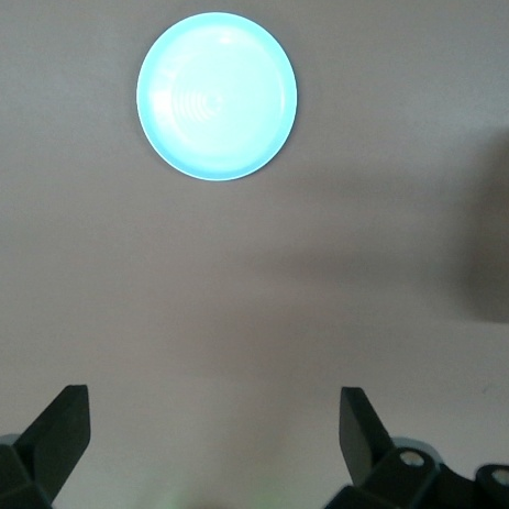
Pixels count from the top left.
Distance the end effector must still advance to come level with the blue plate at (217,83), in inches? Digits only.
13.9
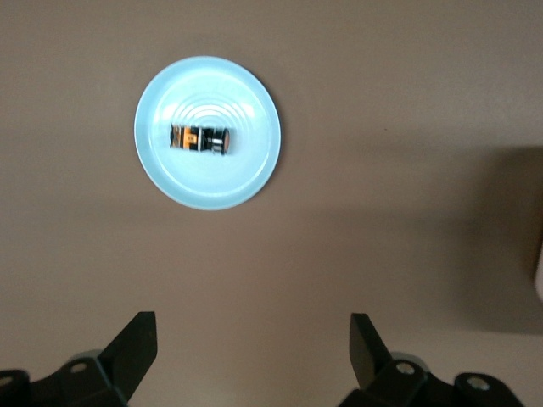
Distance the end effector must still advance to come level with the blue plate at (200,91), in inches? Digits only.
10.1
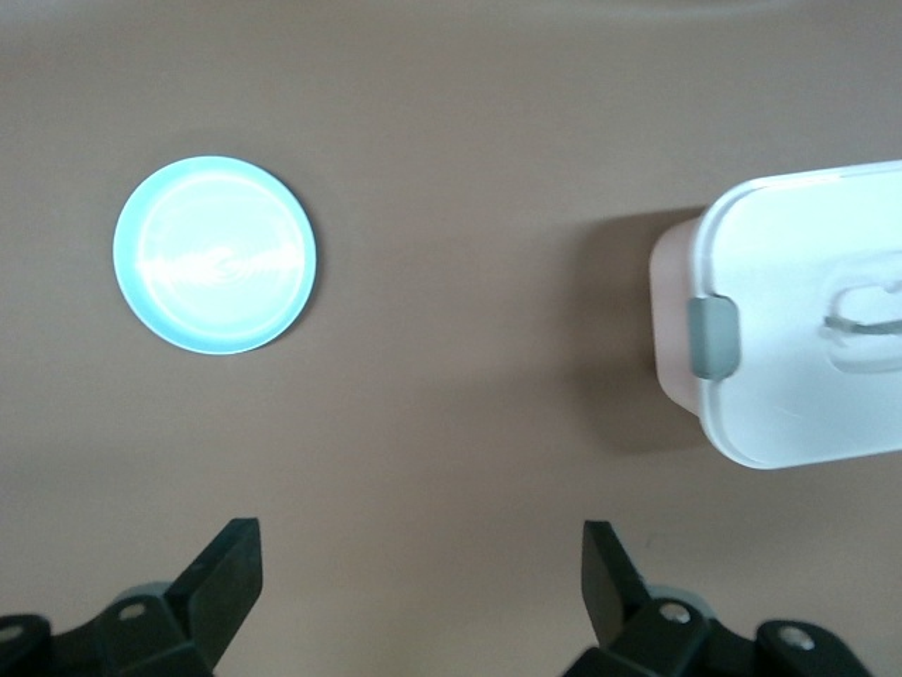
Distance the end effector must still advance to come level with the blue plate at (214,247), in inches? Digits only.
14.5
